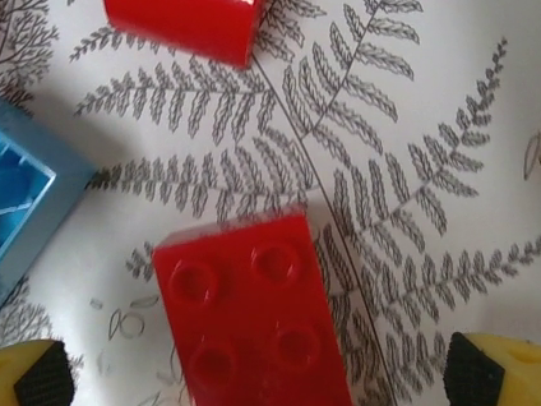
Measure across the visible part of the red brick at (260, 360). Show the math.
True size ~ 3.1 cm
Edge pixels: (185, 380), (336, 342)
Size in the image = sqrt((336 - 185)**2 + (380 - 342)**2) = 156 px
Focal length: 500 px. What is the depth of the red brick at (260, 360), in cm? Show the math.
Distance = focal length * true size / size in the image = 500 * 3.1 / 156 = 9.9 cm
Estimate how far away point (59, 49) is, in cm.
11.6
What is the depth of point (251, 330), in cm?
9.9
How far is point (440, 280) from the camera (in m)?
0.114
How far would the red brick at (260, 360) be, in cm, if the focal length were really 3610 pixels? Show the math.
Distance = focal length * true size / size in the image = 3610 * 3.1 / 156 = 71.7 cm
